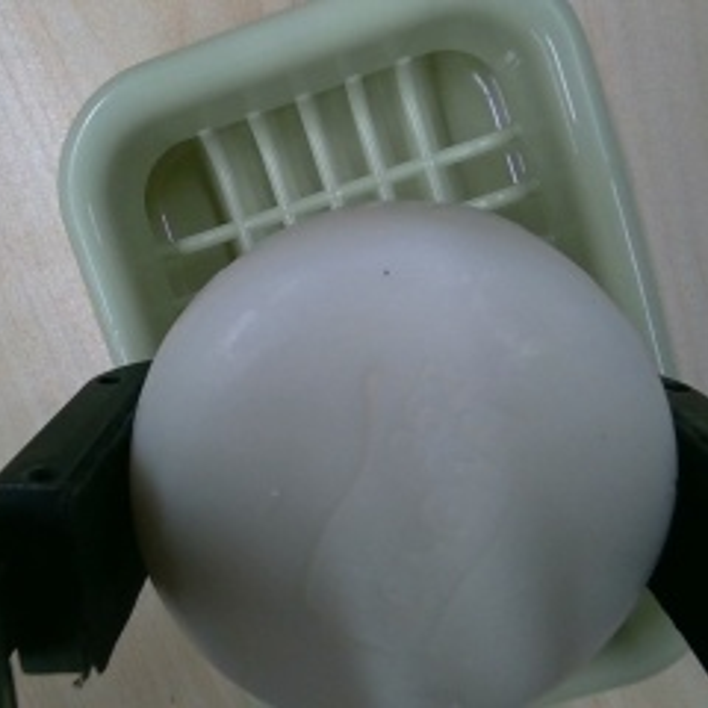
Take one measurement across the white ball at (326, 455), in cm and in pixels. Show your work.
Physical span ~ 6.1 cm
Opposite edges: (134, 455), (674, 455)
Span in the image = 674 - 134 = 540 px
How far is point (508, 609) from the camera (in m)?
0.07
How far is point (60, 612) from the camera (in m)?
0.07
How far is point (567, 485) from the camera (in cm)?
6.7
